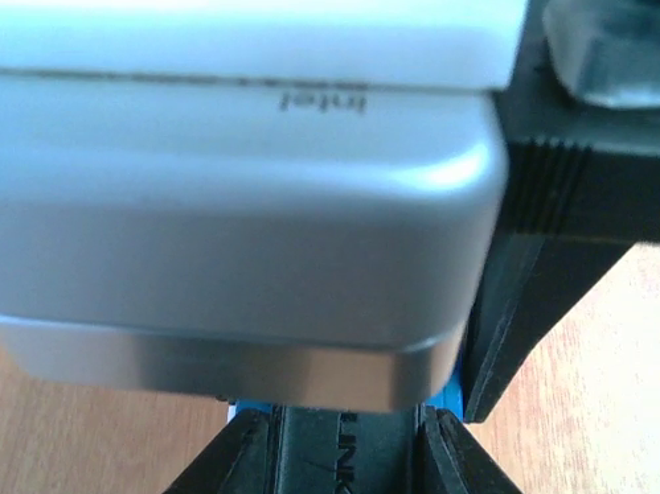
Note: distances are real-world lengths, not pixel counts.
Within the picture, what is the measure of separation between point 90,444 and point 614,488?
0.218 m

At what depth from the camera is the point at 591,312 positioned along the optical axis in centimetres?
22.0

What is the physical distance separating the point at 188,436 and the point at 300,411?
15.8 centimetres

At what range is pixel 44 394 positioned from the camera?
0.240 metres

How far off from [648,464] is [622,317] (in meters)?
0.059

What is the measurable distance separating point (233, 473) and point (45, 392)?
214mm

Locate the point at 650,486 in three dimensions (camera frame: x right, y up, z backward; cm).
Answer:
(12.3, -9.2, -19.2)

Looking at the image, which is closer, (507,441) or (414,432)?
(414,432)

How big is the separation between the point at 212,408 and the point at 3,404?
10.1 centimetres

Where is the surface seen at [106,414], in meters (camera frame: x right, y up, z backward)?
(-0.100, -0.075, -0.232)

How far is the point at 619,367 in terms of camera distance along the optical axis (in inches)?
8.26

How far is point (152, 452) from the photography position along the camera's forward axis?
223 millimetres

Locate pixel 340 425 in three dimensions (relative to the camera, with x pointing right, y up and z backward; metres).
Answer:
(0.002, -0.030, -0.085)

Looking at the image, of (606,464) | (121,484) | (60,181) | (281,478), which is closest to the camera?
(60,181)

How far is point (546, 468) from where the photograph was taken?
199mm

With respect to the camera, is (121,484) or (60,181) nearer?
(60,181)

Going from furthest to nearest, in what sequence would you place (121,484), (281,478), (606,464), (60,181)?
(121,484)
(606,464)
(281,478)
(60,181)

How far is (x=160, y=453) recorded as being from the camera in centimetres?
22.2

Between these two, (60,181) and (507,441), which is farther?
(507,441)

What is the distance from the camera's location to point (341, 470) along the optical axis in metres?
0.083

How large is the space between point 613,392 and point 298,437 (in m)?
0.174

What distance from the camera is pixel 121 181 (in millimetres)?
40

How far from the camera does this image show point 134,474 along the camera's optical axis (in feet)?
0.723
